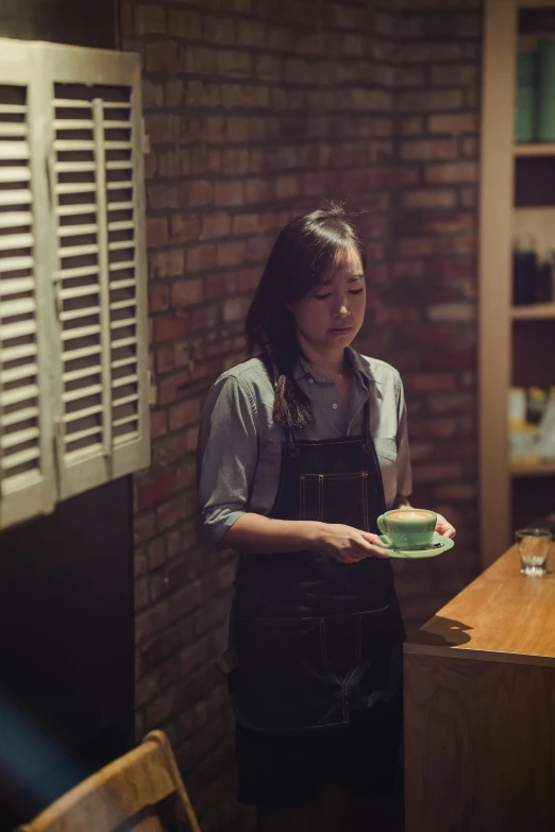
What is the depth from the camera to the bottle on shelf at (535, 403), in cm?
438.7
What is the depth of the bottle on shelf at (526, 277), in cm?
427.0
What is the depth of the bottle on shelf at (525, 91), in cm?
416.4
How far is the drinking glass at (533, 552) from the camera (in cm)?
293.4
